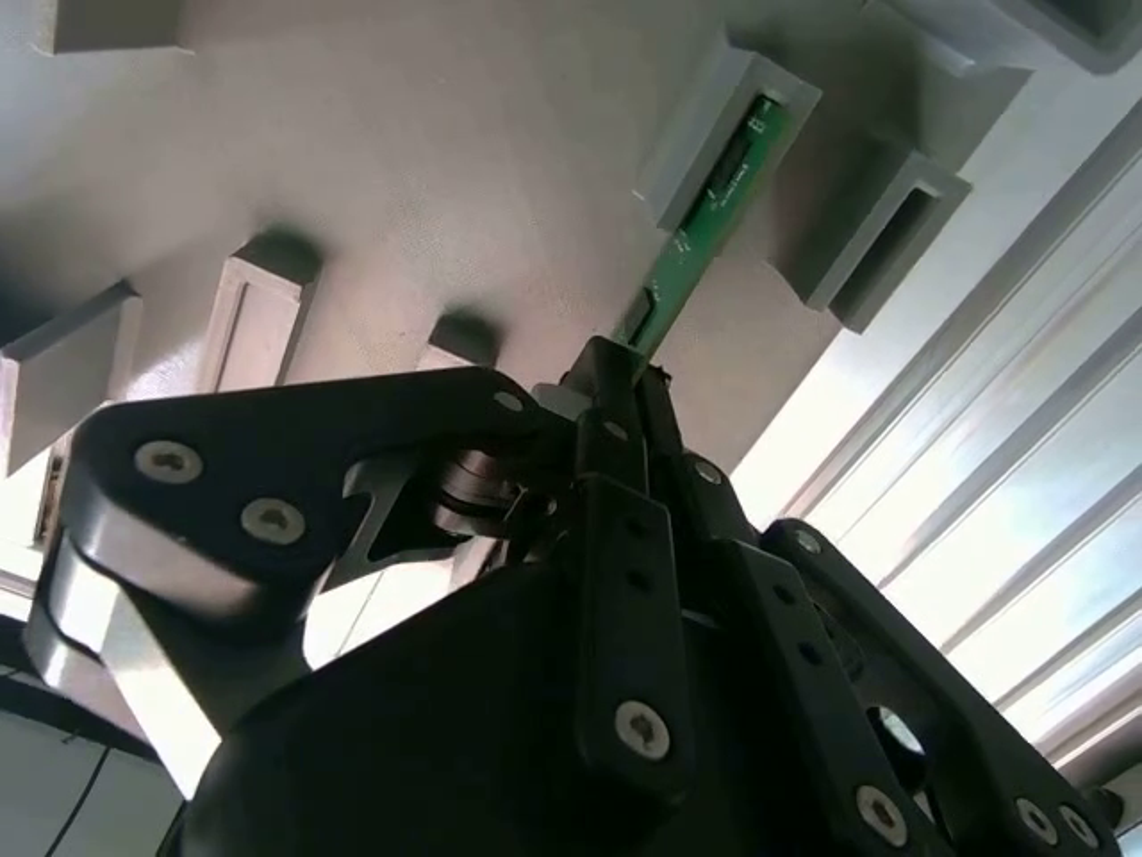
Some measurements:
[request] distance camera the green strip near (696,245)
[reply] Around 5.7 in.
